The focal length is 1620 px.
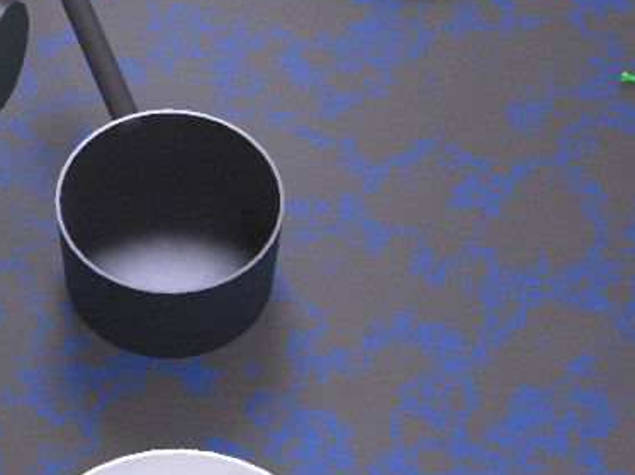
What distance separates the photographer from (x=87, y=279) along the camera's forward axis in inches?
46.40

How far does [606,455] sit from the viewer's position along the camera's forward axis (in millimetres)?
1213

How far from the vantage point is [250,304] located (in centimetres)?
122.1

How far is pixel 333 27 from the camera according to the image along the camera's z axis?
1.441 metres

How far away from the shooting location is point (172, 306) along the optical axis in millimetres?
1167

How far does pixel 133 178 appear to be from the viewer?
4.269 feet

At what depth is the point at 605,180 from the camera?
1365 millimetres
